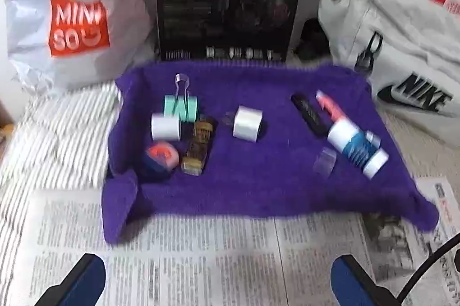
1. Which way would a fan aimed from the white-blue bottle at (356, 146) at the green binder clip push the air, left or right as seen by the camera?
[A] right [B] left
[B] left
2. Suppose the white charger and the white-blue bottle at (356, 146) swapped positions. From the camera's view, which side of the white charger would the white-blue bottle at (356, 146) sit on, left or right?
[A] left [B] right
[A] left
